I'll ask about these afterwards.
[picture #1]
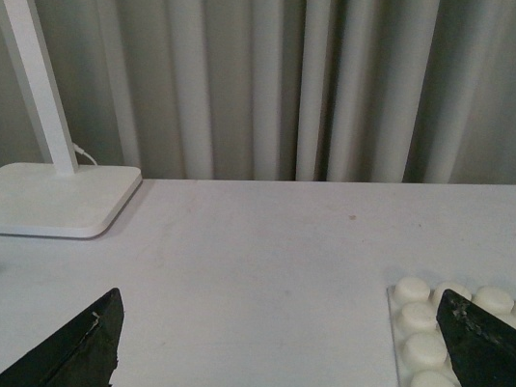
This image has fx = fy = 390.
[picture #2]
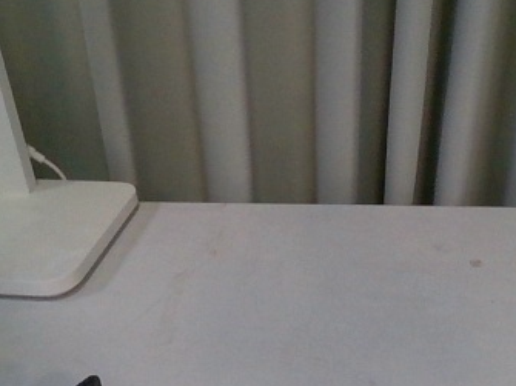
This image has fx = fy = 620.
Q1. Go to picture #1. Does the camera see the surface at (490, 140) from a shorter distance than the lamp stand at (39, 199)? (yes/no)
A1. no

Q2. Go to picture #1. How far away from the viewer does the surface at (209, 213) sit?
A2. 46.6 centimeters

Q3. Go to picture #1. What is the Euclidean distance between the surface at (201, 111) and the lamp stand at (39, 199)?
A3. 23.6 centimeters

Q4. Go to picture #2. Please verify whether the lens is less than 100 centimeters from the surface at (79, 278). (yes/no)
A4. yes

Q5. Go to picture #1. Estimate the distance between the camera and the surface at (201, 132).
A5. 54.8 centimeters

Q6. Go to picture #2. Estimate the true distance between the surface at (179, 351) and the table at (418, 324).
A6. 14.9 centimeters

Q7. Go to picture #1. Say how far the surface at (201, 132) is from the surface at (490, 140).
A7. 40.8 centimeters

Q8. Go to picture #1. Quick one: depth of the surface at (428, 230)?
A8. 43.2 centimeters

